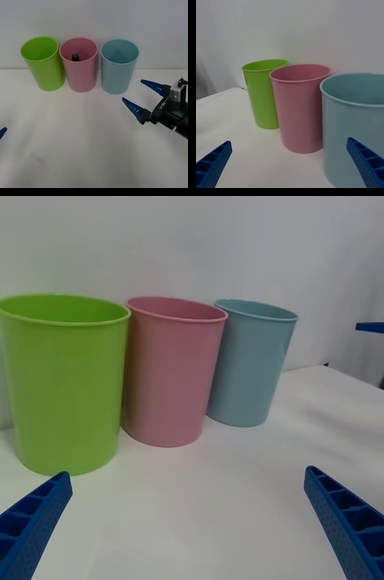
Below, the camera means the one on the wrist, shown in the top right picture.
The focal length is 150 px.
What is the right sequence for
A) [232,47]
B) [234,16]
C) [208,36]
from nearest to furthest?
1. [234,16]
2. [232,47]
3. [208,36]

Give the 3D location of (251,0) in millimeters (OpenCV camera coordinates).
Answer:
(-154, -374, 622)

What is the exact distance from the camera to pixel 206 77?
60.30 inches

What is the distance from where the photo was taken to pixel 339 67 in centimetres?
44.1

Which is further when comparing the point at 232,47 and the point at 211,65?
the point at 211,65

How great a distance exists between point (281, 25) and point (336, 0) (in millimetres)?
221

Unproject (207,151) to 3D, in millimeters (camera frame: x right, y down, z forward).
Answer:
(-265, 184, 480)

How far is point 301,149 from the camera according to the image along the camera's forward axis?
1.414 feet

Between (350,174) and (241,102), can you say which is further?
(241,102)

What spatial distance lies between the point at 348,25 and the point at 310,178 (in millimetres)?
386

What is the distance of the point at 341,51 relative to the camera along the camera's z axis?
0.419 metres

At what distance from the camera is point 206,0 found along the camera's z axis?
92.5 cm

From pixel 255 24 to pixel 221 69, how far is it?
2.080ft

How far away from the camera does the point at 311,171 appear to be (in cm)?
37.9

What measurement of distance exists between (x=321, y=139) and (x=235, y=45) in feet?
2.290

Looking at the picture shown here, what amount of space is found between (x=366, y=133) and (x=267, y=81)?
12.63 inches

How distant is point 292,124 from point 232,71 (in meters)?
0.753

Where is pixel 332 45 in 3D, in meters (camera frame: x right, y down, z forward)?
(0.118, -0.136, 0.434)

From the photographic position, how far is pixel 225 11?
0.806m

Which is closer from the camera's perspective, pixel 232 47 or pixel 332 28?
pixel 332 28

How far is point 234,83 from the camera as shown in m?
1.062

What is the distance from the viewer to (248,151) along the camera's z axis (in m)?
0.466

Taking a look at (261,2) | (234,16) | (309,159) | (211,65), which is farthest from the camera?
(211,65)
